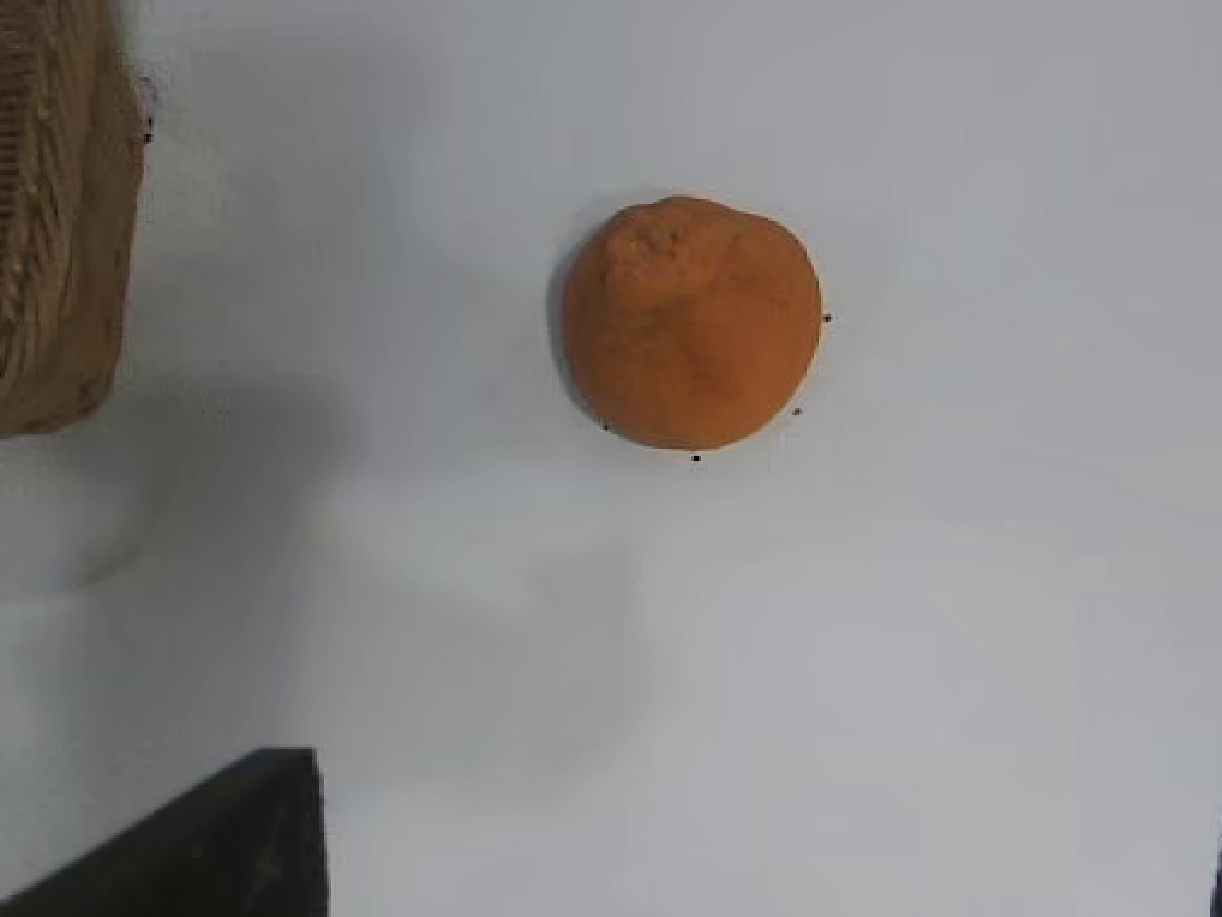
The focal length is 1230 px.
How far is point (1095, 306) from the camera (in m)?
0.44
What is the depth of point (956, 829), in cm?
39.6
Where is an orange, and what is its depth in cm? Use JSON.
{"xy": [690, 325], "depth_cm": 37.9}
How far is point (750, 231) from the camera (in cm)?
39.4
